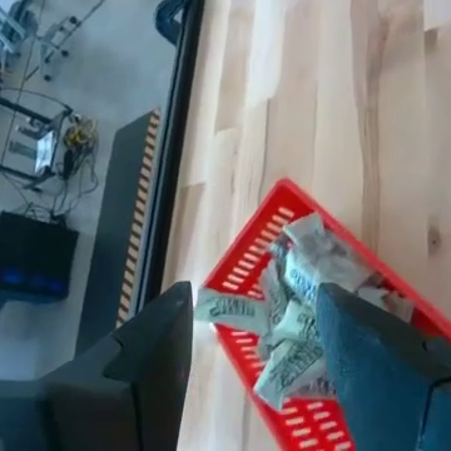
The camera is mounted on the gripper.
### how far left right up down to get on the red basket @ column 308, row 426
Right 43 millimetres / down 137 millimetres.

### Is the gripper going to be short of the red basket even after moving 60 millimetres in the direction it points? Answer yes or no.
Yes.

